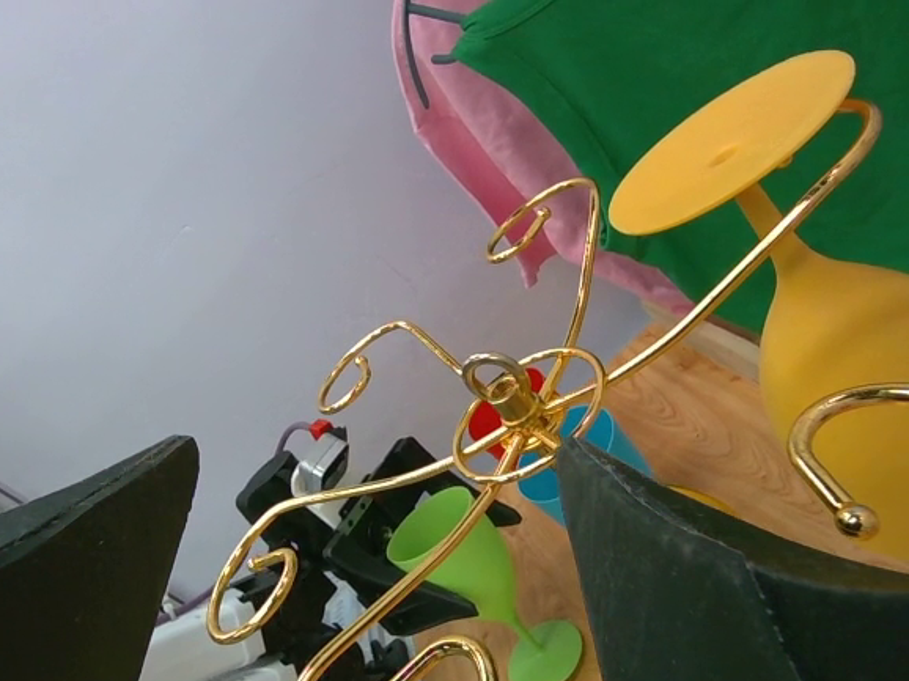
Prompt: Left or right of the gripper: the green garment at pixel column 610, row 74?
Response: Right.

Prompt: How much farther forward along the gripper's axis is the green garment than the fingertips, in m?
Response: 0.347 m.

